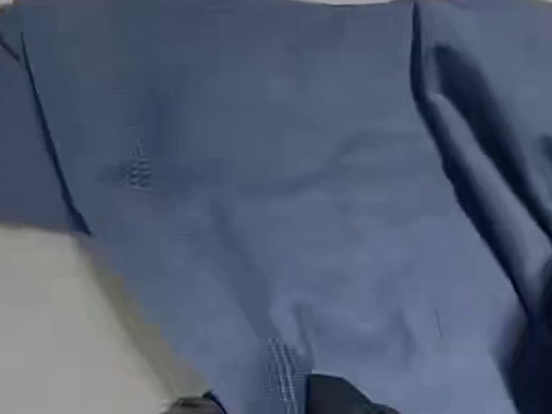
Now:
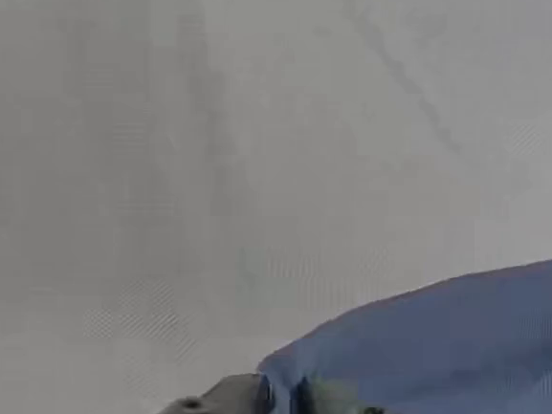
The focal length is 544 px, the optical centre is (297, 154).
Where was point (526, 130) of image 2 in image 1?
out of view
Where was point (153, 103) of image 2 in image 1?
out of view
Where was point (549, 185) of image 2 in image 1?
out of view
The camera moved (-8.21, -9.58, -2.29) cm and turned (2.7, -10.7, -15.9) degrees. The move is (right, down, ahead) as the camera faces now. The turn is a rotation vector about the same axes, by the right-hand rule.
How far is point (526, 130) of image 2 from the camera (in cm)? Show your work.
In image 1: out of view, so can't triangulate
Depth ≈ 29.4 cm
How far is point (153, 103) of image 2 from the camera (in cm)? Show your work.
In image 1: out of view, so can't triangulate
Depth ≈ 24.6 cm
